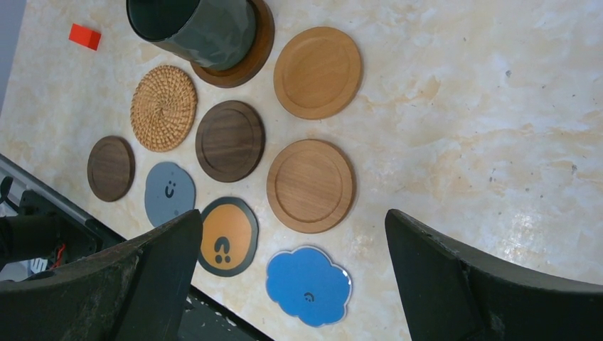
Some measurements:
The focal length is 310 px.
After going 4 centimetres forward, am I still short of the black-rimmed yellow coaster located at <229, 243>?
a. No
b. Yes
b
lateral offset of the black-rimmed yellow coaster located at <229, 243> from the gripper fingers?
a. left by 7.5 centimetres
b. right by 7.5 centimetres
a
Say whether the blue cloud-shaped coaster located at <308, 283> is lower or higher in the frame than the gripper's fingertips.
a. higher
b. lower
b
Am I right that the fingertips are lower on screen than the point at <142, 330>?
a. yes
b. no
b
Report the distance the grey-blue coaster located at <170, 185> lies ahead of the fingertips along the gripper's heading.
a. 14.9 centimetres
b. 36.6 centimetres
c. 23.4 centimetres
a
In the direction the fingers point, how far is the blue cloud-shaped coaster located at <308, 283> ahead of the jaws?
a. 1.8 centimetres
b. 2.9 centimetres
b
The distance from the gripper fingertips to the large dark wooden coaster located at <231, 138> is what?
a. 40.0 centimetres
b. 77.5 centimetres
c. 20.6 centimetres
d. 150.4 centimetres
c
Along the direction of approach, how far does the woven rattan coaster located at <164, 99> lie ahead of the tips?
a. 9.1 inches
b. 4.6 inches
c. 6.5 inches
a
